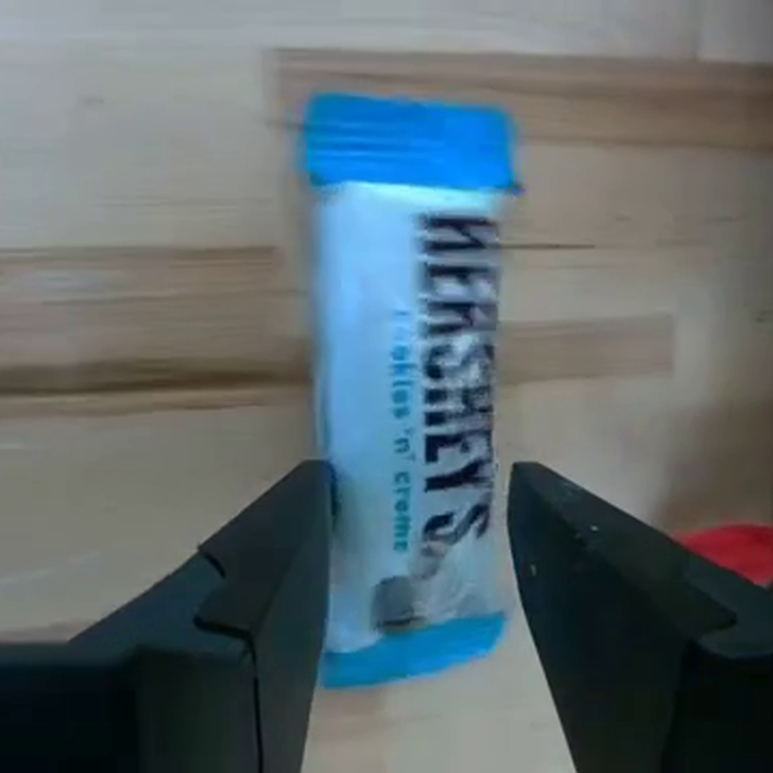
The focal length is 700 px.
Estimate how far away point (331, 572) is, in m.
0.107
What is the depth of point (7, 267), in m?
0.103
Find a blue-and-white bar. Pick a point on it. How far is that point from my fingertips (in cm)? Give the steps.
Where the fingertips would meet: pixel (440, 500), depth ≈ 10.9 cm
Blue-and-white bar: pixel (406, 451), depth ≈ 10.6 cm
Forward = object depth - fingertip depth = 10.6 - 10.9 = -0.3 cm
Right of the fingertips ≈ -0.5 cm
Down from the fingertips ≈ -0.8 cm
Total distance = √(forward² + right² + down²) = √((-0.3)² + (-0.5)² + (-0.8)²) = 1.0 cm
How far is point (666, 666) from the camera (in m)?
0.062
